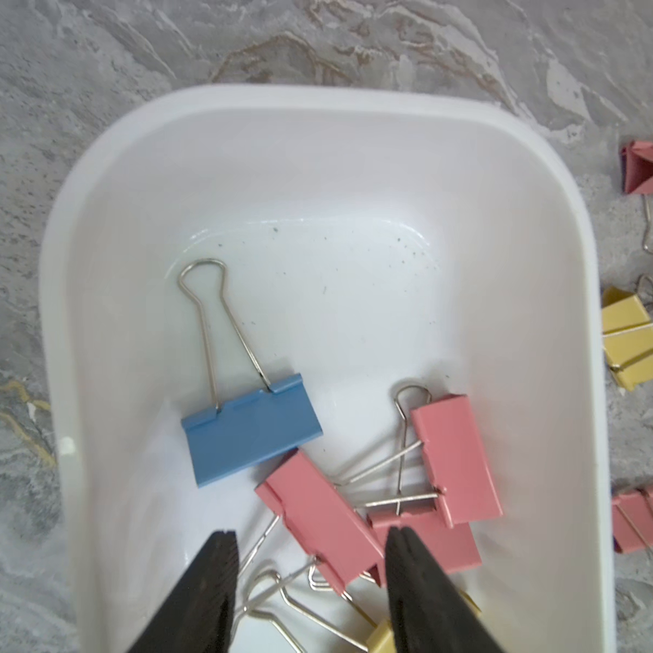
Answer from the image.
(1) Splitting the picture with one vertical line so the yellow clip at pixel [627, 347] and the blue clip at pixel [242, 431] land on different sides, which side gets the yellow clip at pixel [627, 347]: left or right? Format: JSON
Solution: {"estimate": "right"}
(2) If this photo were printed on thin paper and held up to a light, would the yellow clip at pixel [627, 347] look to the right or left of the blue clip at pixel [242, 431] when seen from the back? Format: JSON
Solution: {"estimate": "left"}
